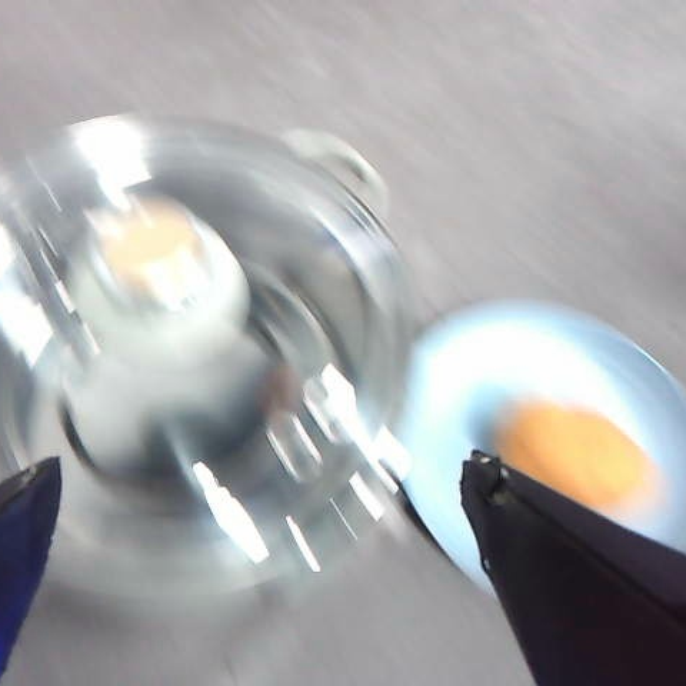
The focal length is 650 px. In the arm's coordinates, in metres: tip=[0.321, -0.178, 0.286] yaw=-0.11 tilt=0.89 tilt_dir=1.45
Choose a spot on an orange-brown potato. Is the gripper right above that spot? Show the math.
Orange-brown potato: pixel (579, 452)
Where the gripper would land: (259, 634)
Offset right in the image ≈ 0.181 m
Offset up in the image ≈ 0.088 m
Image right, in the arm's axes = (cos(yaw), sin(yaw)) = (cos(-0.11), sin(-0.11)) = (0.994, -0.110)
Image up, in the arm's axes = (-sin(yaw), cos(yaw)) = (0.110, 0.994)
Move = offset right × image right + offset up × image up = 0.181 × (0.994, -0.110) + 0.088 × (0.110, 0.994) = (0.190, 0.068) m
New position = tip + move = (0.321, -0.178) + (0.190, 0.068) = (0.511, -0.110) m
Length of the move = √(0.190² + 0.068²) = 0.202 m
Lined up (within 0.02 m)? 0.202 ≥ 0.02, so no
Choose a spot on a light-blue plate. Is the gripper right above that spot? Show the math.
Light-blue plate: pixel (448, 388)
Where the gripper would land: (259, 634)
Offset right in the image ≈ 0.126 m
Offset up in the image ≈ 0.148 m
Image right, in the arm's axes = (cos(yaw), sin(yaw)) = (cos(-0.11), sin(-0.11)) = (0.994, -0.110)
Image up, in the arm's axes = (-sin(yaw), cos(yaw)) = (0.110, 0.994)
Move = offset right × image right + offset up × image up = 0.126 × (0.994, -0.110) + 0.148 × (0.110, 0.994) = (0.142, 0.133) m
New position = tip + move = (0.321, -0.178) + (0.142, 0.133) = (0.463, -0.045) m
Length of the move = √(0.142² + 0.133²) = 0.195 m
Lined up (within 0.02 m)? 0.195 ≥ 0.02, so no
